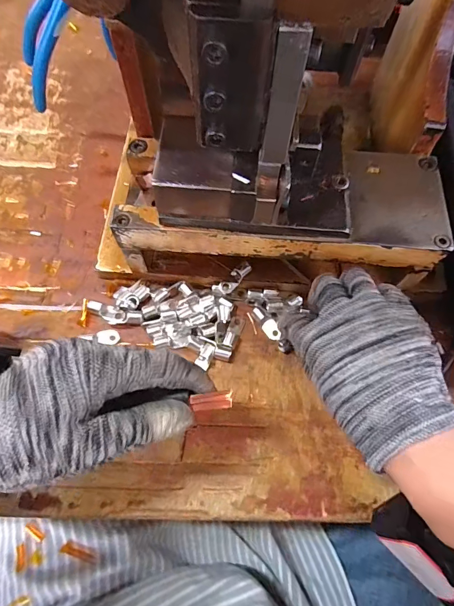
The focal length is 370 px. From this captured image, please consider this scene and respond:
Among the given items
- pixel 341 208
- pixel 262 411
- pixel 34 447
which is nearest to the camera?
pixel 34 447

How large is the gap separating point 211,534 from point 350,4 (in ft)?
1.608

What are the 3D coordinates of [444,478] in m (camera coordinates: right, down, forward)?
(0.116, 0.093, 0.198)

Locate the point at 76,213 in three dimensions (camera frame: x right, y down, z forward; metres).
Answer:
(-0.147, -0.088, 0.366)

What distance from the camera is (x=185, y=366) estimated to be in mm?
204

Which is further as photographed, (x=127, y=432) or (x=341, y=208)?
(x=341, y=208)

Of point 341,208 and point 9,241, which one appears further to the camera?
point 9,241

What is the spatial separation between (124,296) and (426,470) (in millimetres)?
250

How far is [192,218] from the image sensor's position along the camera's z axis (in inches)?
9.92

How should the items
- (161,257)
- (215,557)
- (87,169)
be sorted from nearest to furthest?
(161,257) < (87,169) < (215,557)

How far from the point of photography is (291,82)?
157mm

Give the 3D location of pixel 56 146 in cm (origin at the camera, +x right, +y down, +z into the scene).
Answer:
(-18.3, -16.7, 40.0)

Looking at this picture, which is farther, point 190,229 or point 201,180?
point 190,229

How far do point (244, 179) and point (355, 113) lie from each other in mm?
255

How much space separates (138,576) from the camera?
36.3 centimetres

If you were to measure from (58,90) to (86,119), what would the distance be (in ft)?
0.188

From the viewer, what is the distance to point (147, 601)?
0.339 m

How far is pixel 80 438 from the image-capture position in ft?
0.575

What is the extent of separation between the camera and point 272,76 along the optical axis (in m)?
0.155

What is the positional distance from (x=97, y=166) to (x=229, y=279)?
196 millimetres

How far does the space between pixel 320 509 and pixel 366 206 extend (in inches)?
8.67

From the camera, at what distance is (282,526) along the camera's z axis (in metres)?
0.483

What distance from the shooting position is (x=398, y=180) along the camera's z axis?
10.99 inches
